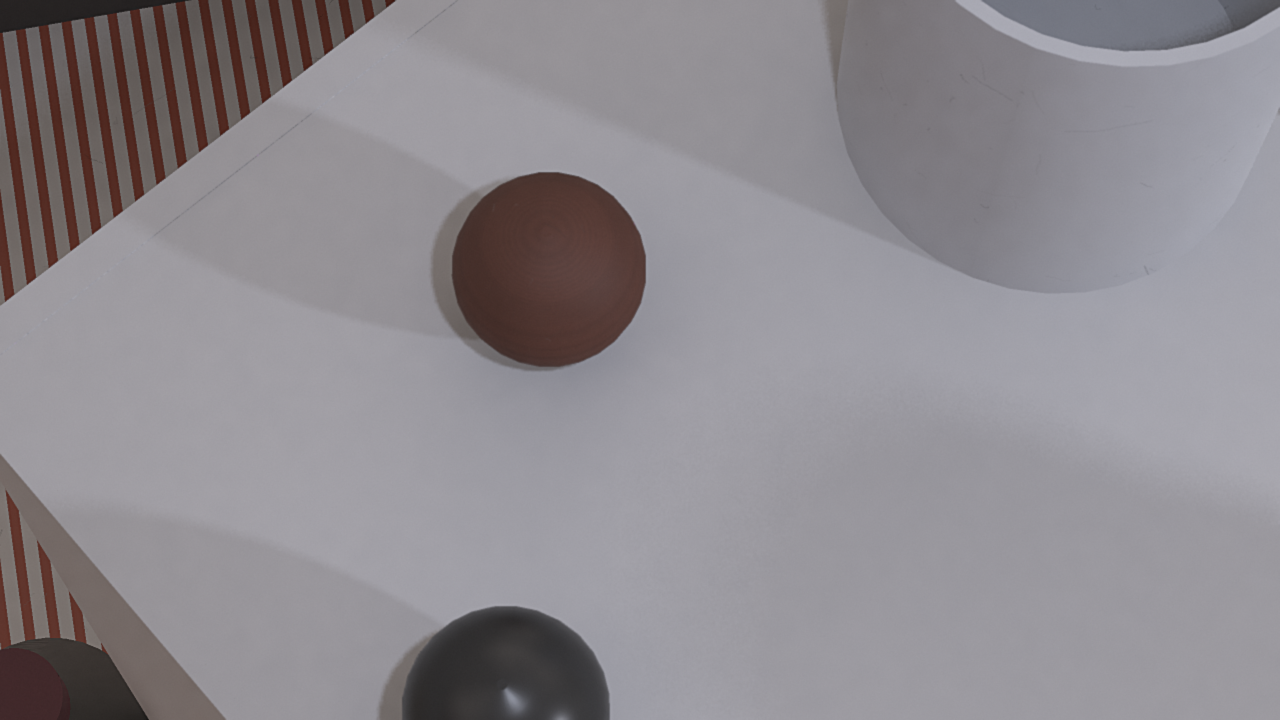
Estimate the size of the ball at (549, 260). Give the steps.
Physical span ≈ 3.9 cm
Edges: (549, 172), (549, 366)
Span in pixels = 366 - 172 = 194 px
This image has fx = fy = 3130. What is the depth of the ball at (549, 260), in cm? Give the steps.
Depth = focal length * physical span / span in pixels = 3130 * 3.9 / 194 = 62.9 cm
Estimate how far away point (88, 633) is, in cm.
108.5
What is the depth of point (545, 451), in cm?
64.6
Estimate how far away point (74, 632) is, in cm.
108.5
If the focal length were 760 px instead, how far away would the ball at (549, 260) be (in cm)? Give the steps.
Depth = focal length * physical span / span in pixels = 760 * 3.9 / 194 = 15.3 cm
